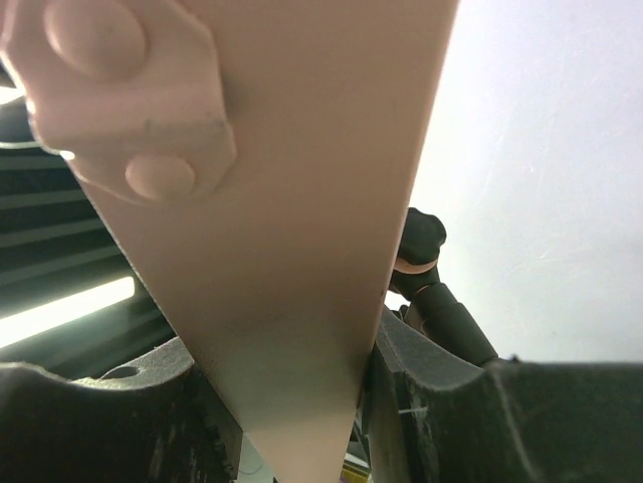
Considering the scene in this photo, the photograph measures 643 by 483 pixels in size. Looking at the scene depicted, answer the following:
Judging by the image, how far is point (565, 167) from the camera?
0.598 metres

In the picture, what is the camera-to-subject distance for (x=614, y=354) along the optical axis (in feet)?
2.067

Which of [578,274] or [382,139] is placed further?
[578,274]

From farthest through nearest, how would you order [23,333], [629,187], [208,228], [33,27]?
[23,333] > [629,187] > [208,228] > [33,27]

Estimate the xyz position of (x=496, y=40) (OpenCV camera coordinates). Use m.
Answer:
(0.264, -0.313, 0.598)

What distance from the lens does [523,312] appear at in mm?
675

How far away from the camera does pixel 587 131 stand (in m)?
0.575

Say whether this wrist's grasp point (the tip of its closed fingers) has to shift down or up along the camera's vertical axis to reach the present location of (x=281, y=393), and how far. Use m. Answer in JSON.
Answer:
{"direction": "down", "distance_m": 0.022}

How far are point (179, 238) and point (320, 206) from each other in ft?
0.079

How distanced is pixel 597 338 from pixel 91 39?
2.546 feet

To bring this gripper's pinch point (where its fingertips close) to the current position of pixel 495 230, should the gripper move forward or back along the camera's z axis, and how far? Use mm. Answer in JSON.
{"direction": "forward", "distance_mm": 515}

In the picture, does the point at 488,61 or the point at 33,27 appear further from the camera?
the point at 488,61

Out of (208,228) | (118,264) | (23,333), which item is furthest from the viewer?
(118,264)

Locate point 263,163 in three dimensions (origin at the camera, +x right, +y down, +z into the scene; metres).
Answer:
(-0.009, -0.012, 0.058)

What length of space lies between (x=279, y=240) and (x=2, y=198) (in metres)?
1.977

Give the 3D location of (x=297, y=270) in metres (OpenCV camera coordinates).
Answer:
(-0.005, 0.005, 0.076)

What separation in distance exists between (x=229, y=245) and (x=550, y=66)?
0.672 metres

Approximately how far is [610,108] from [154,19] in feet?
2.265

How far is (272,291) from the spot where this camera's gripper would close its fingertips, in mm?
72

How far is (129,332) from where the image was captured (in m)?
2.176

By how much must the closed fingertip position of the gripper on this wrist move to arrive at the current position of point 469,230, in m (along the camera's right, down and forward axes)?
(0.258, -0.043, 0.534)

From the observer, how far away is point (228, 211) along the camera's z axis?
6.3 centimetres

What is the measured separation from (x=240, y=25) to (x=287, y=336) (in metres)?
0.064

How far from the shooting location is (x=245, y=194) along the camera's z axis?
2.42 inches

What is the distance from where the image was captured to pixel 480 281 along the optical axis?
0.694 m

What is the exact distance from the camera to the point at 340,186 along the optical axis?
6.4cm

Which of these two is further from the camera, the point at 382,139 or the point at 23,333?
the point at 23,333
